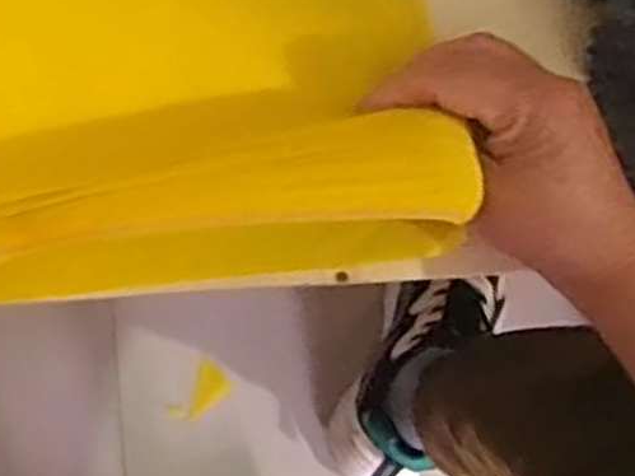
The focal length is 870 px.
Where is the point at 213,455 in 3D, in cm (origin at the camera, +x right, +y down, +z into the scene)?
(-10.0, 19.6, 81.1)

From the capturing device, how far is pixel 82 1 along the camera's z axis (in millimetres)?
432

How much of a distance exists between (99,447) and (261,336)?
0.178 metres

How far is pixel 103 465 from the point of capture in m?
0.778

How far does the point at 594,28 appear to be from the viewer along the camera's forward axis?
18.01 inches

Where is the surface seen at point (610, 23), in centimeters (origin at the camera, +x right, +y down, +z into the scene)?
(12.7, -10.1, 45.3)

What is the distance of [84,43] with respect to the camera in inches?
16.90

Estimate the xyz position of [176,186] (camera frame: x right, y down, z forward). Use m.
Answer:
(-0.060, -0.021, 0.364)

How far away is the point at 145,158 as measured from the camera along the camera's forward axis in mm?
380

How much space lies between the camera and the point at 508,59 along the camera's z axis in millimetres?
400

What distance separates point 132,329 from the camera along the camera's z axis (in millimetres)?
796

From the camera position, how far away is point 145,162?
37.7 cm

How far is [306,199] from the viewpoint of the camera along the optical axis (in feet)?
1.200
